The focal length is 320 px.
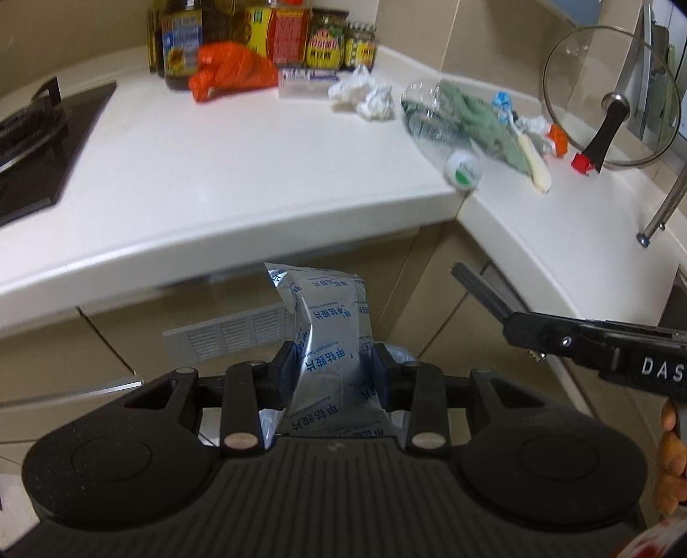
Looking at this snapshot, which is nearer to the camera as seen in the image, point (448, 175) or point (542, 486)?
point (542, 486)

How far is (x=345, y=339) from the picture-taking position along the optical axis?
0.151 metres

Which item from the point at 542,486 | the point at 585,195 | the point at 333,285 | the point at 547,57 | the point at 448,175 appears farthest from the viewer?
the point at 547,57

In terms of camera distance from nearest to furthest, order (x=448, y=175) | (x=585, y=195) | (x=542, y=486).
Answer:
(x=542, y=486) → (x=448, y=175) → (x=585, y=195)

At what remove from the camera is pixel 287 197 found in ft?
0.785

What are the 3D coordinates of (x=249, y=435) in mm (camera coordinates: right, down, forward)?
(-19, 36, 63)

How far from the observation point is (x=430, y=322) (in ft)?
1.444

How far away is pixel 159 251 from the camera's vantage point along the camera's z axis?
194 millimetres

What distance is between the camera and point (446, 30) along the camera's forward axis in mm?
365

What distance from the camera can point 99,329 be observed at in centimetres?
24.2

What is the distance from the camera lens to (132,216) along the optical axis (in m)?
0.206

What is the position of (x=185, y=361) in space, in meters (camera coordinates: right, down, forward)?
(-0.182, 0.108, 0.347)

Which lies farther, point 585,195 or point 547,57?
point 547,57

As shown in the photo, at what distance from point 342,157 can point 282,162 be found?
58mm

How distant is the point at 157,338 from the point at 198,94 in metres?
0.300

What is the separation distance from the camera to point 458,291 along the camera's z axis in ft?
1.224

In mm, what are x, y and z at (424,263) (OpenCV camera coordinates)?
(117, -11, 411)

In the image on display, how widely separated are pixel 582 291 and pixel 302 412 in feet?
0.836

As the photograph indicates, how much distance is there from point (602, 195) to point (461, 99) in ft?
0.976

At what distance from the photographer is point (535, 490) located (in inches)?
1.56

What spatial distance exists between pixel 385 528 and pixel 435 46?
55.9 centimetres

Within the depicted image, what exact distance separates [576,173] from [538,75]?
246mm

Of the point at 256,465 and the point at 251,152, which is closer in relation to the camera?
the point at 256,465
